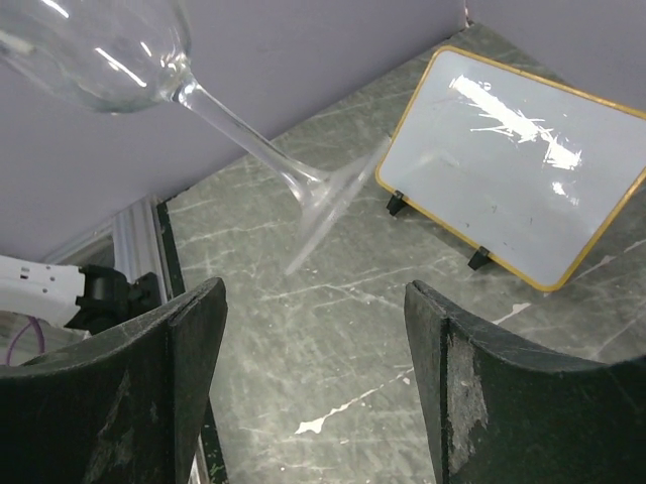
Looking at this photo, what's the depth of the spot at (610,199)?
41.7 centimeters.

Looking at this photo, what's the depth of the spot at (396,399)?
47.3 centimeters.

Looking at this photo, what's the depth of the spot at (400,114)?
69.9 centimeters.

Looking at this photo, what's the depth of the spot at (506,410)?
7.1 centimeters.

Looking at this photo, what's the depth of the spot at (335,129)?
73.0 centimeters.

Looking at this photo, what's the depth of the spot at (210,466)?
50.2 centimeters.

